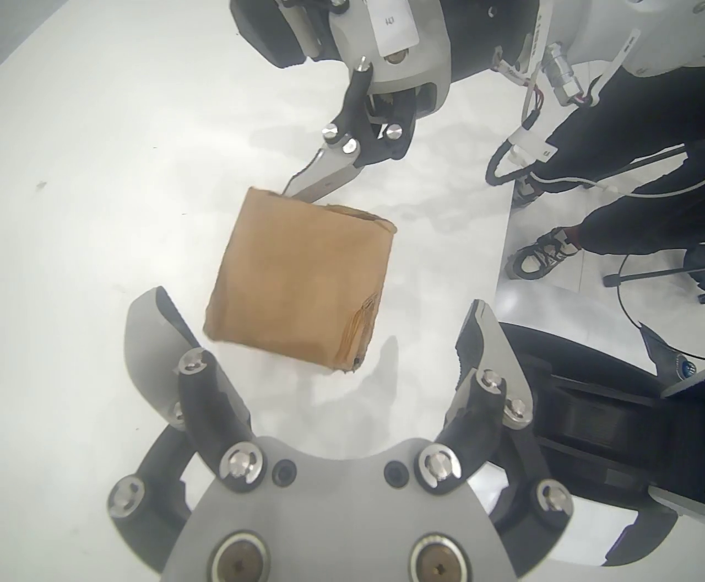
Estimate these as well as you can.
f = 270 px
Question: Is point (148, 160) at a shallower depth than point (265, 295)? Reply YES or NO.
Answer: NO

